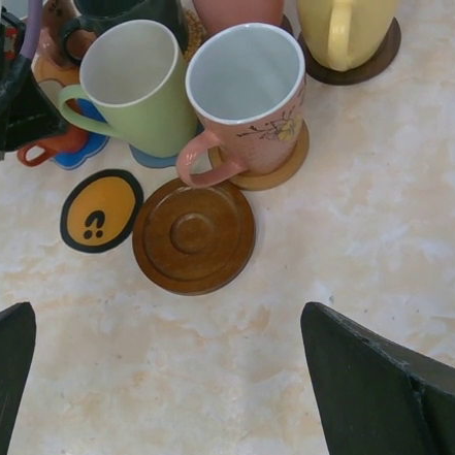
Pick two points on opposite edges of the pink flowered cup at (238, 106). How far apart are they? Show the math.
Physical span ~ 7.7 cm
Edges: (191, 101), (302, 113)
Span in the image = sqrt((302 - 191)**2 + (113 - 101)**2) = 112 px
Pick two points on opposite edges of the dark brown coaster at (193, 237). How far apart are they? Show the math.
Physical span ~ 10.8 cm
Edges: (133, 233), (254, 242)
Span in the image = sqrt((254 - 133)**2 + (242 - 233)**2) = 121 px
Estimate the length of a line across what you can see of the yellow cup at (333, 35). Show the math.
Physical span ~ 6.3 cm
Edges: (303, 35), (385, 35)
Span in the image = 385 - 303 = 82 px
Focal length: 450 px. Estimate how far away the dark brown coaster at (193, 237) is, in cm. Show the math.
Depth = focal length * physical span / span in the image = 450 * 10.8 / 121 = 40.2 cm
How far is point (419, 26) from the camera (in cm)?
39.7
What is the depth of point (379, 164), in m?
0.37
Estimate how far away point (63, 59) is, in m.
0.43
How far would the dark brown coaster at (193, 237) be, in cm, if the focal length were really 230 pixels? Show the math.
Depth = focal length * physical span / span in the image = 230 * 10.8 / 121 = 20.5 cm
